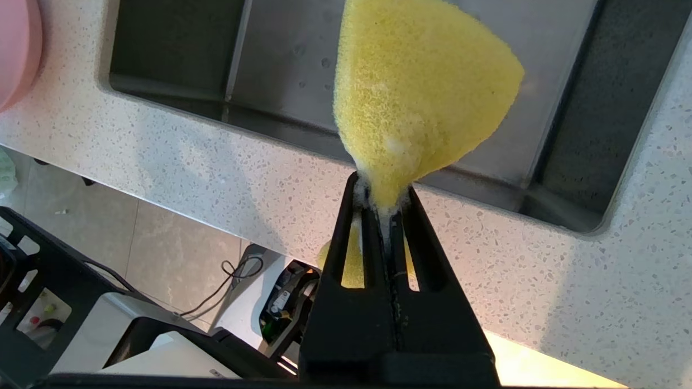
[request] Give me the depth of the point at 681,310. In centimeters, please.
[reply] Approximately 27 centimeters.
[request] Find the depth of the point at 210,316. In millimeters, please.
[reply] Approximately 1426 millimeters.
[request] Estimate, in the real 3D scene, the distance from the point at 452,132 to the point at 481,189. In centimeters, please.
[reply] Approximately 35 centimeters.
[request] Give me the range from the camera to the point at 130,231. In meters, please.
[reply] Approximately 1.53 meters.
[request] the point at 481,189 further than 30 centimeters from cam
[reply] Yes.
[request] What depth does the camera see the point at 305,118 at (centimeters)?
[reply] Approximately 56 centimeters.
